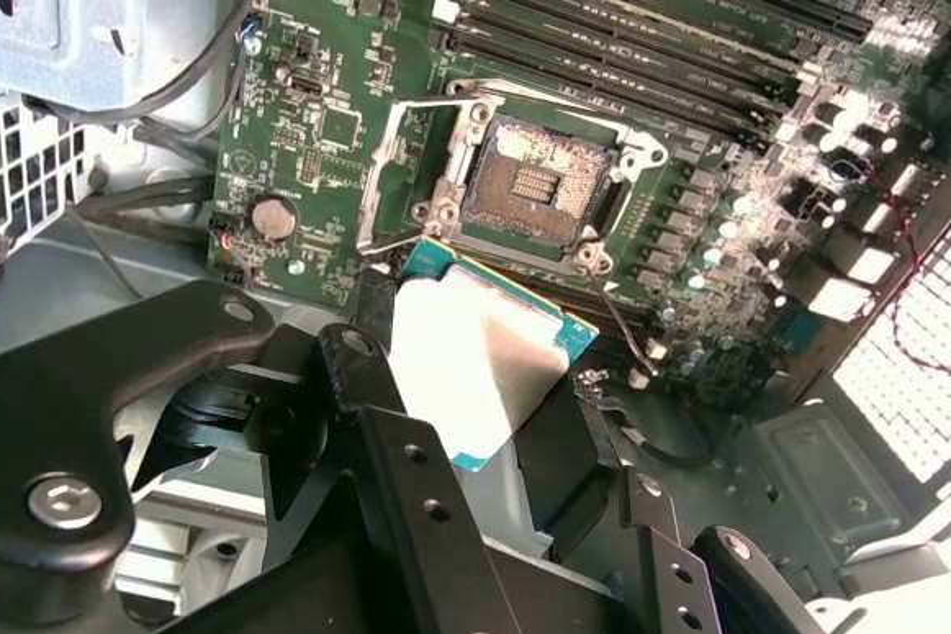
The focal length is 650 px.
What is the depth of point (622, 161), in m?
0.28
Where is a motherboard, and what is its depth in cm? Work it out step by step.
Pixel: (701, 172)
Opposite edges: (215, 204), (919, 204)
Apparent size = 919 - 215 = 704 px
Real size ≈ 31.8 cm
Distance = focal length × real size / apparent size = 650 × 31.8 / 704 = 29.4 cm
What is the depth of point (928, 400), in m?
0.26
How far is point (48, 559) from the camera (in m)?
0.06
